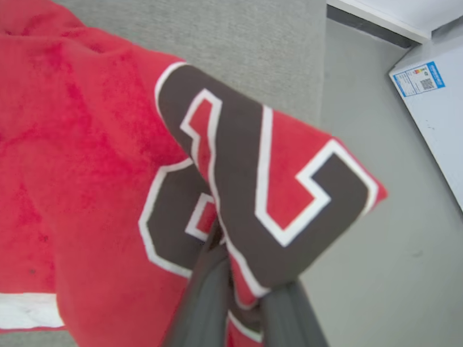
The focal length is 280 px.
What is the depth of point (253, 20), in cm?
22.1
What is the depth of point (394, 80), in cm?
76.4
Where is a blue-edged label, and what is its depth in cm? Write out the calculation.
Location: (419, 78)
Endpoints: (413, 67), (421, 94)
Apparent size = sqrt((421 - 413)**2 + (94 - 67)**2) = 28 px
True size ~ 7.3 cm
Depth = focal length * true size / apparent size = 280 * 7.3 / 28 = 73.0 cm
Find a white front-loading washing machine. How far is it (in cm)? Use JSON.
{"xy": [451, 161], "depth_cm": 79.8}
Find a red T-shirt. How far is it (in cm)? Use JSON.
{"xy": [20, 149], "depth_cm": 13.2}
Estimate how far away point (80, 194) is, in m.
0.13
